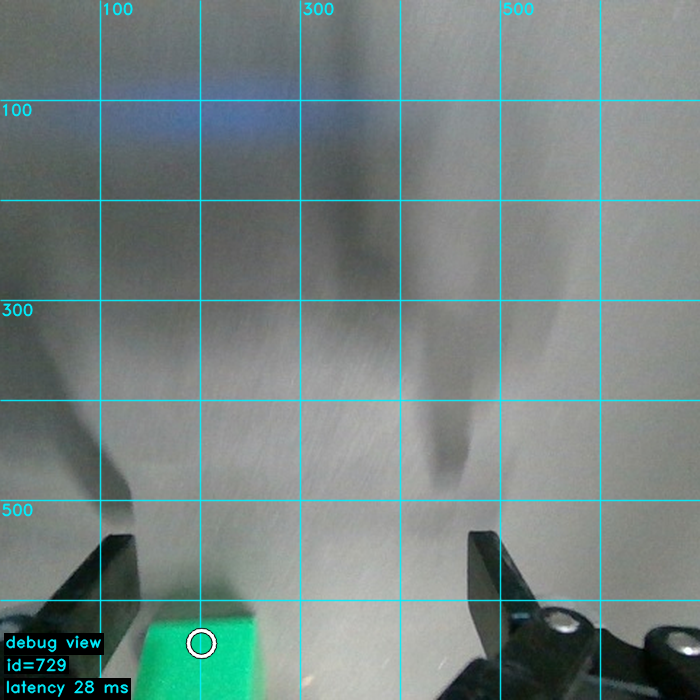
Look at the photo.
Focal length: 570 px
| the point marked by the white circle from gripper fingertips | 4 cm |
